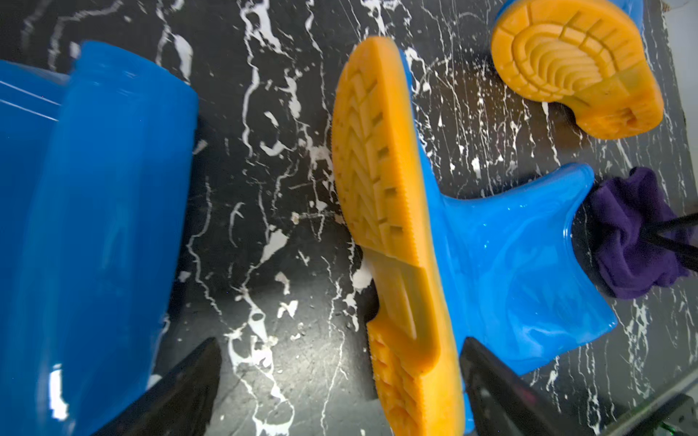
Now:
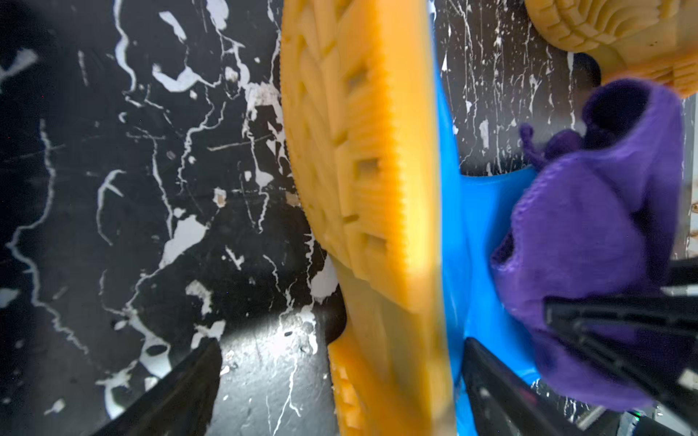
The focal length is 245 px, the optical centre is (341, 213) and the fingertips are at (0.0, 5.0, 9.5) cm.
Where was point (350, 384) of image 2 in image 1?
[384, 345]
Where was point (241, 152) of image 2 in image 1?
[307, 188]
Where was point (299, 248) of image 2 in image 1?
[344, 252]
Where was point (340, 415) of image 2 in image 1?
[377, 376]
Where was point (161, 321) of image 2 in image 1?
[260, 298]
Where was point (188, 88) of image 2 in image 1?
[279, 153]
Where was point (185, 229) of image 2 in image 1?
[275, 238]
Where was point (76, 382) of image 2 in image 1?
[214, 332]
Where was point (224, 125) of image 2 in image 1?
[298, 173]
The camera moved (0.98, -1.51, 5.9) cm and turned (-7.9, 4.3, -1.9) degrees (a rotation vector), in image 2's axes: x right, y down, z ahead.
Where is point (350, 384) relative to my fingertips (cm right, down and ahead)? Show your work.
In image 1: (384, 345)
Lens distortion: small
Corrected for the turn = (384, 345) rotated by (7.9, -4.3, 1.9) degrees = (360, 304)
Disparity in y = 304 - 384 = -80 px
Pixels from centre = 304 - 213 = 91 px
Depth = (focal length · move down - pixels from centre · move ahead) / disparity = (245 · (-1.51) - 91 · 5.9) / (-80) = (-369.95 - 536.9) / (-80) = -906.85 / (-80) = 11.3 cm
Right of the camera ≈ 0.4 cm
Down from the camera ≈ 7.4 cm
Offset = (right, down, depth) - fingertips = (0.4, 7.4, 11.3) - (0.0, 5.0, 9.5) = (0.4, 2.4, 1.8) cm
Would closing now pinch that exact spot? no
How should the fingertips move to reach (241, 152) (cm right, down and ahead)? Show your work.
In image 1: (307, 188)
Lens distortion: small
Corrected for the turn = (307, 188) rotated by (7.9, -4.3, 1.9) degrees = (288, 151)
Disparity in x = 288 - 241 = 47 px
Pixels from centre = 288 - 341 = -53 px
Depth = (focal length · move right - pixels from centre · move ahead) / disparity = (245 · 0.98 - (-53) · 5.9) / 47 = (240.1 - (-312.7)) / 47 = 552.8 / 47 = 11.8 cm
Right of the camera = (x - centre x) · depth / focal length = (241 - 341) · 11.8 / 245 = -4.8 cm
Down from the camera = (y - centre y) · depth / focal length = (152 - 213) · 11.8 / 245 = -2.9 cm
Offset = (right, down, depth) - fingertips = (-4.8, -2.9, 11.8) - (0.0, 5.0, 9.5) = (-4.8, -7.9, 2.3) cm
Would closing now pinch that exact spot? no
